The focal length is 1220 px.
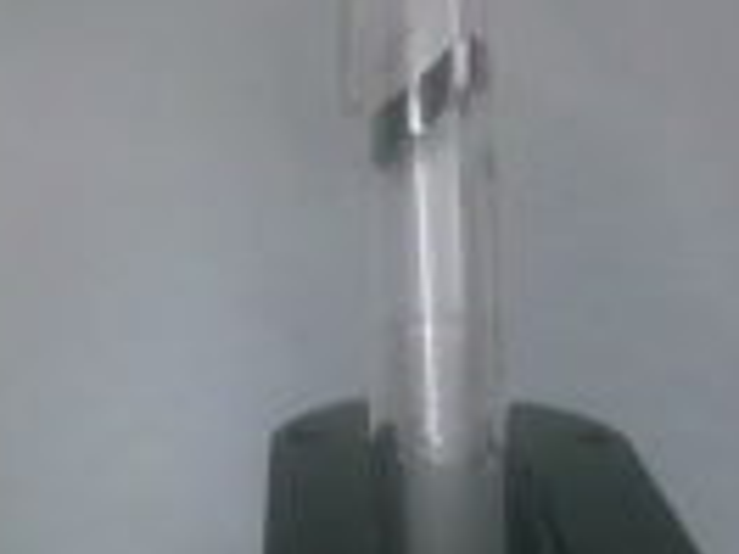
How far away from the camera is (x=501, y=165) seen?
0.581ft

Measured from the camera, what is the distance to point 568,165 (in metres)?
0.176

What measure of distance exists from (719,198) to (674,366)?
25 mm

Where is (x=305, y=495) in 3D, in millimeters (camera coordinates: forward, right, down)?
(87, -5, 16)

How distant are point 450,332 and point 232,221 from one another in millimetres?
94

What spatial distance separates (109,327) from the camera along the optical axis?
17.2 centimetres

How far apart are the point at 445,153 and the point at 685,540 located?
0.033 metres

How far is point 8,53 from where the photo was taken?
19.1 cm

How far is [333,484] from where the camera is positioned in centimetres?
8.8

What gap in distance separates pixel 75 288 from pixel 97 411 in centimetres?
1.9

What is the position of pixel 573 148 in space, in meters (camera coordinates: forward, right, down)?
(0.177, 0.029, -0.018)

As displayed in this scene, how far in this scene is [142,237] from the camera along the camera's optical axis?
0.177 metres

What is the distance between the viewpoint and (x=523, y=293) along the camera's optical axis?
6.67 inches

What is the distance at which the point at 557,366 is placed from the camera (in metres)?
0.165

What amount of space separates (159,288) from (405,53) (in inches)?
3.43

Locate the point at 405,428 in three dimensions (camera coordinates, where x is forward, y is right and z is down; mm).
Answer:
(87, 3, 11)

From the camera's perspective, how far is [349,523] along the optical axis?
0.082 m

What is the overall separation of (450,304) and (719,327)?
87 millimetres
